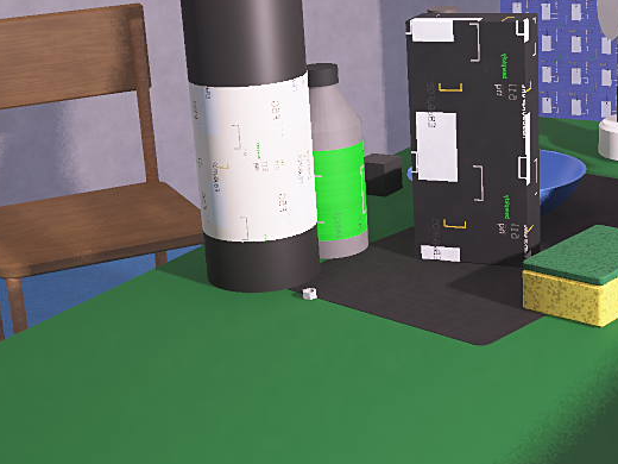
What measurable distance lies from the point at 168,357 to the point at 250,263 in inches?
4.94

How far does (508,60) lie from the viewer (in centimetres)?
91.4

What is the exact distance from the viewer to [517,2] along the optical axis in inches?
113.38

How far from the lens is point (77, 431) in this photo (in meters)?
0.745

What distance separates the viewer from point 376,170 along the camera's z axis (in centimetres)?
116.2

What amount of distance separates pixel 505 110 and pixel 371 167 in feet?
0.835

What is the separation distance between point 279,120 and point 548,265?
21.7cm

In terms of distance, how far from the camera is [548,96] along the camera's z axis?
9.526 ft

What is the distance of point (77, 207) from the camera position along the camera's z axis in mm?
2657

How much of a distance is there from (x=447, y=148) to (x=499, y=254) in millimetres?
90

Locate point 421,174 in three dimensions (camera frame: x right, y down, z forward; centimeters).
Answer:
(8.6, -4.4, 97.1)

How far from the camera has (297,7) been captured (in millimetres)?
909

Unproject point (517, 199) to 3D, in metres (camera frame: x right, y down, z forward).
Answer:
(0.155, -0.024, 0.944)

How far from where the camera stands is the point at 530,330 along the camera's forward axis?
844 millimetres

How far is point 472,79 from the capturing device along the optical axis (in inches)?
36.62

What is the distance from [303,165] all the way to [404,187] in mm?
270

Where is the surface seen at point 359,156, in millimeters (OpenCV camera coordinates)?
(40, -59, 1001)
